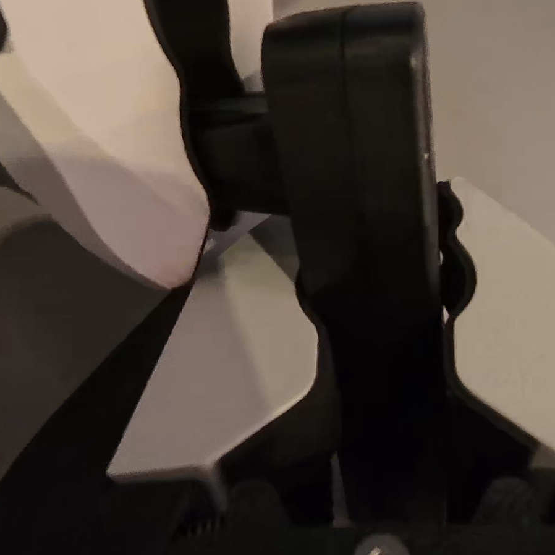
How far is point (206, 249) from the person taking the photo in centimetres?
16.1

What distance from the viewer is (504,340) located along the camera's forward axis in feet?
0.253

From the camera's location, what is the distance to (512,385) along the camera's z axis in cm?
7.0

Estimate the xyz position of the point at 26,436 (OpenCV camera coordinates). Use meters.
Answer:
(-0.057, 0.036, 0.141)

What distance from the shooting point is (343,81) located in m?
0.069

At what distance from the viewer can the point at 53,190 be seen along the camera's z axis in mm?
81

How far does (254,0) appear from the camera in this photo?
105mm

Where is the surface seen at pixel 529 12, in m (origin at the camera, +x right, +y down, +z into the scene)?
(0.140, -0.149, 0.241)

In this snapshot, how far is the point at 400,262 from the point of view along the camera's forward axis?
82mm

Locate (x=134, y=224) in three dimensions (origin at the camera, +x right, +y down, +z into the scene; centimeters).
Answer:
(-2.2, -1.0, 8.9)

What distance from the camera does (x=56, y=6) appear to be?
0.065 meters

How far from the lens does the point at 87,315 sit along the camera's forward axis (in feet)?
0.491
